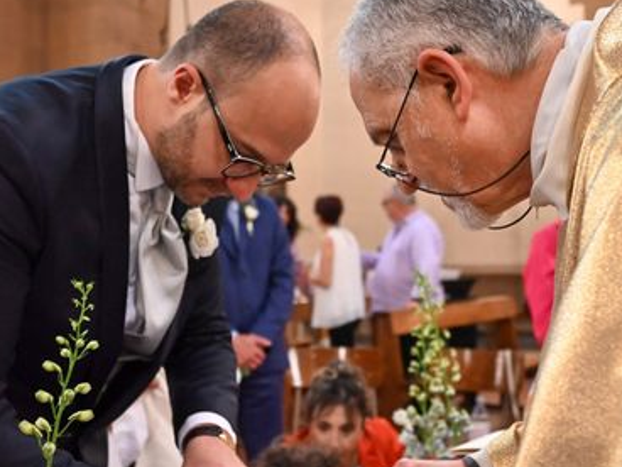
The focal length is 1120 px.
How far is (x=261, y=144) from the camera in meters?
1.80

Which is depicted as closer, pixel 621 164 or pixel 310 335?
pixel 621 164

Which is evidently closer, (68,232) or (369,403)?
(68,232)

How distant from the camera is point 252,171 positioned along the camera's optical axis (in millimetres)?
1841

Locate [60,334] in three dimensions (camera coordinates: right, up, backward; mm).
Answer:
(-373, -150, -1670)

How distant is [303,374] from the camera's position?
5511 mm

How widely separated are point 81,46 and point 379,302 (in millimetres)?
3319

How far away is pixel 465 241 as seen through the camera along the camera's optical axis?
1264cm

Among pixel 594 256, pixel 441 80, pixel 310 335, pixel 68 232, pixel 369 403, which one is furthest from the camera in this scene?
pixel 310 335

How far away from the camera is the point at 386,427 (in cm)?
347

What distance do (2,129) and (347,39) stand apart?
1.78ft

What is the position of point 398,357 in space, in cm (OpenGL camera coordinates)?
(44, -62, -560)

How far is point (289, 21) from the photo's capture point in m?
1.80

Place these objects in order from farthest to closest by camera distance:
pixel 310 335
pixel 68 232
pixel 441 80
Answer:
pixel 310 335
pixel 68 232
pixel 441 80

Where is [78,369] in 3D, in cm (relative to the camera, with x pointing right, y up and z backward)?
(-36, -21, -172)

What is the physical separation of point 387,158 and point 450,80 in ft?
0.63

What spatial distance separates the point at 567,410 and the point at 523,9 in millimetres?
580

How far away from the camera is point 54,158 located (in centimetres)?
171

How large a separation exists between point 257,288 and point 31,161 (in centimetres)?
326

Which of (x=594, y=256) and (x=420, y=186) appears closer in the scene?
(x=594, y=256)

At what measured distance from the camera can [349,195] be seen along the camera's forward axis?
13216 mm

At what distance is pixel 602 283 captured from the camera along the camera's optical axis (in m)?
1.05

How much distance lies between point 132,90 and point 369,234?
37.7ft
